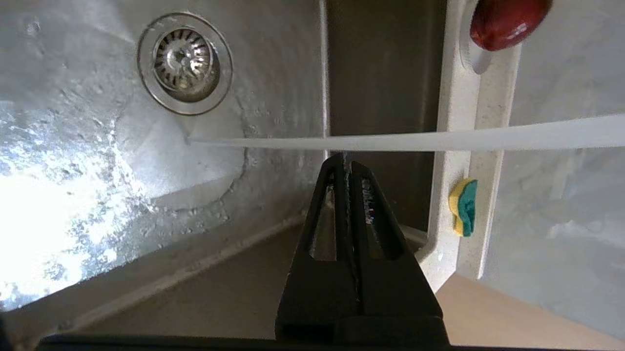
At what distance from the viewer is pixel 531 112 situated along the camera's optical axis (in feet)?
1.55

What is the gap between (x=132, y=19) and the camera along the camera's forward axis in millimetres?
358

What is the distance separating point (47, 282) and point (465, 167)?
1.917 ft

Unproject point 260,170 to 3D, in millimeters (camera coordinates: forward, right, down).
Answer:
(528, -90, -15)

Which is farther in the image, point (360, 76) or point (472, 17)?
point (360, 76)

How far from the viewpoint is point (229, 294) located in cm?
40.6

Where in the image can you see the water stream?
[439,139]

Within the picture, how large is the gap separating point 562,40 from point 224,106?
47.6 centimetres

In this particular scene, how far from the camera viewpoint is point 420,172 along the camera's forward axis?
493 mm

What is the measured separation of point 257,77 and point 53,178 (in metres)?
0.29

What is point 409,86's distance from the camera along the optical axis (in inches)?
18.68

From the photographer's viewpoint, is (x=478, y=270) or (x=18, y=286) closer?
(x=18, y=286)

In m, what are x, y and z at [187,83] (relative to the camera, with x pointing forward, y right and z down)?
(0.416, -0.167, -0.126)

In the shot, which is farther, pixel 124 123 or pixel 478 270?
pixel 478 270

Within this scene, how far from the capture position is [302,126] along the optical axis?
57.5cm

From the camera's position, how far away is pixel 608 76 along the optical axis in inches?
16.07

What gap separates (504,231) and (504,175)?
98mm

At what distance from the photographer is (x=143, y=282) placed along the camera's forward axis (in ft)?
1.33
